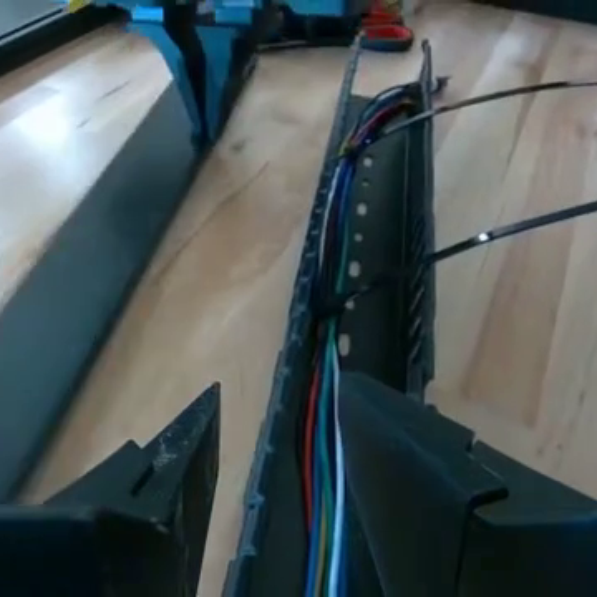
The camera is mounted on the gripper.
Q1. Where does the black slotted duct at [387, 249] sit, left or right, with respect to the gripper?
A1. right

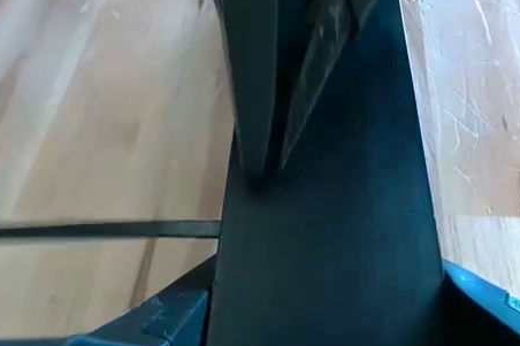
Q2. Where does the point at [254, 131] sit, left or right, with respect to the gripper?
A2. left

